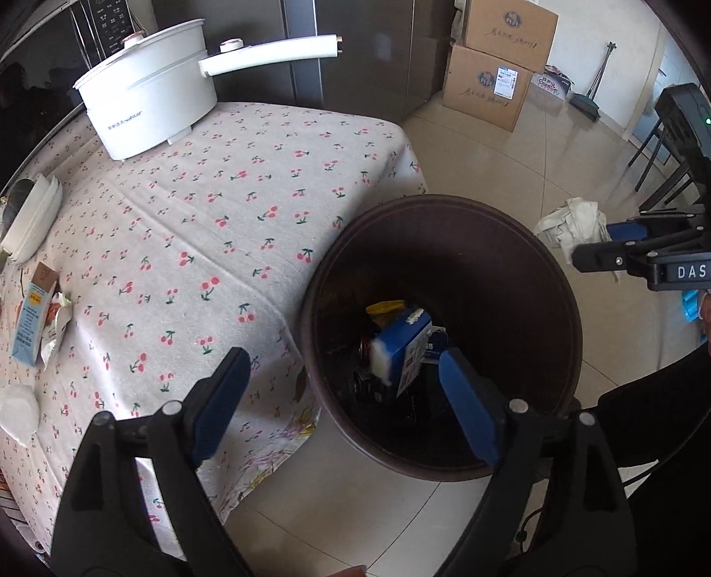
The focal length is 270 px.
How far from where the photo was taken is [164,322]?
0.159 m

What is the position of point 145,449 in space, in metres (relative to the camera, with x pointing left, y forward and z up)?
(0.061, 0.054, -0.052)

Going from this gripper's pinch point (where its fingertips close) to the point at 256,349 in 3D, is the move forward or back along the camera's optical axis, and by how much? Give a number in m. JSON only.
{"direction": "forward", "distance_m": 0.034}

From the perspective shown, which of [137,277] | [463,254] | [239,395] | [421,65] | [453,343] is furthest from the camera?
[421,65]

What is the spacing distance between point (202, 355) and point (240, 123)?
0.317m

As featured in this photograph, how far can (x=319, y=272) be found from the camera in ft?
0.673

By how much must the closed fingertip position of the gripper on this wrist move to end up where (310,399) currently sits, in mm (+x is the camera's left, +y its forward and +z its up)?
(38, 161, -103)

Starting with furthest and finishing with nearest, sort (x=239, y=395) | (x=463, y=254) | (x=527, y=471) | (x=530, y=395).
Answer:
(x=463, y=254), (x=530, y=395), (x=239, y=395), (x=527, y=471)

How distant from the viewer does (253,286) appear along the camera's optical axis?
0.171 metres

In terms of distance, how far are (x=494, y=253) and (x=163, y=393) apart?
0.336 meters

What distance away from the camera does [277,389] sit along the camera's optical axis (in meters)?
0.213

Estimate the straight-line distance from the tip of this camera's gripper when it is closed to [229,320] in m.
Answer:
0.077

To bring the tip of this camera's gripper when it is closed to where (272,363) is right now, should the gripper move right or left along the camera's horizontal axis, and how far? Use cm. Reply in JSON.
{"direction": "left", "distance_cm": 5.2}

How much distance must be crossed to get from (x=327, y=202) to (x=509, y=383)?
295mm

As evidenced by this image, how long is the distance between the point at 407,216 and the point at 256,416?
0.228m

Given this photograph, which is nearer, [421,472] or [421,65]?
[421,472]

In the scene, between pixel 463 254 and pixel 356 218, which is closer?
pixel 356 218

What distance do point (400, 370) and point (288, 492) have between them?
11.58 inches

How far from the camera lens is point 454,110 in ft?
2.962

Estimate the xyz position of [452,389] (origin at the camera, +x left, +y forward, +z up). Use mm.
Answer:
(-42, 94, -43)

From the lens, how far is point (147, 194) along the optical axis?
24.6 centimetres

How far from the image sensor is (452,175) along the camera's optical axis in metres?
0.682

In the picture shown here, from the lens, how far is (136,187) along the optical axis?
0.258 meters

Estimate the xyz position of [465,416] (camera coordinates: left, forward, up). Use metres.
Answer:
(-0.042, 0.079, -0.047)

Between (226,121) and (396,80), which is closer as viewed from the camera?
(226,121)

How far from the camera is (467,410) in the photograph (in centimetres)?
7.9

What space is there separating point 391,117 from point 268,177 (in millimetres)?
629
